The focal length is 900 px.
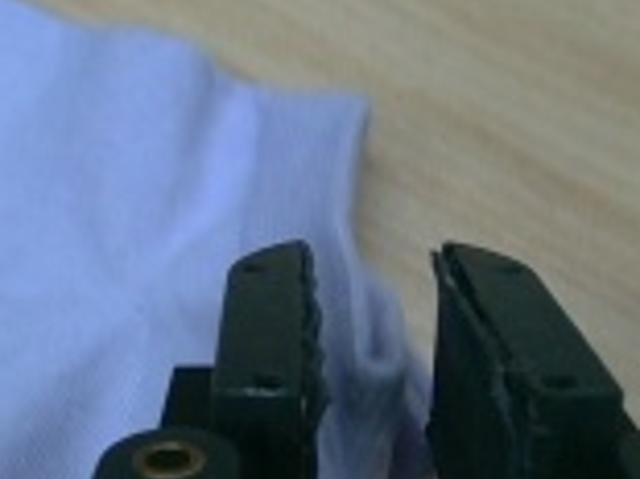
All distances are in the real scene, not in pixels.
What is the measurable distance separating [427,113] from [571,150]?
0.025 metres

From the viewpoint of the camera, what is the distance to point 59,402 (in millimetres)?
108

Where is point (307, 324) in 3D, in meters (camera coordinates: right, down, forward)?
(-0.001, 0.008, 0.086)

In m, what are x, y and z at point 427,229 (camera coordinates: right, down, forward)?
(0.017, -0.002, 0.146)

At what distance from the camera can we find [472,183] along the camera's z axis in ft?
0.492

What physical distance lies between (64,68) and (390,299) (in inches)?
2.73

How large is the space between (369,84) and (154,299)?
6.3 centimetres

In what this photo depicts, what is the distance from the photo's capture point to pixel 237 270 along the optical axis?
0.304 feet

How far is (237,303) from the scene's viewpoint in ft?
0.285

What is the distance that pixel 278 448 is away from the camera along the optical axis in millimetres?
73

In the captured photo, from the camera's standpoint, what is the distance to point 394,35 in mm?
165

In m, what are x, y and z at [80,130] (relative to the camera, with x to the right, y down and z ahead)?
(-0.037, -0.017, 0.138)

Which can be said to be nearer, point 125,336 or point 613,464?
point 613,464

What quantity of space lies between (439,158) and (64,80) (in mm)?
64

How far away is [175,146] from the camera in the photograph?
0.430 ft

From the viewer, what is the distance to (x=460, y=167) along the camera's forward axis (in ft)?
0.497

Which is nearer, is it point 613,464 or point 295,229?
point 613,464

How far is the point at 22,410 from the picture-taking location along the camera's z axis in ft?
0.350

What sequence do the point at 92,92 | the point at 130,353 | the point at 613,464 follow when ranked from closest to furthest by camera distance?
the point at 613,464, the point at 130,353, the point at 92,92

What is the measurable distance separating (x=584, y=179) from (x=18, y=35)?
101 millimetres

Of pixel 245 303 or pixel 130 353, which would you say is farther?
pixel 130 353

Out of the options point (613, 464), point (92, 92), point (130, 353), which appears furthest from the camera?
point (92, 92)
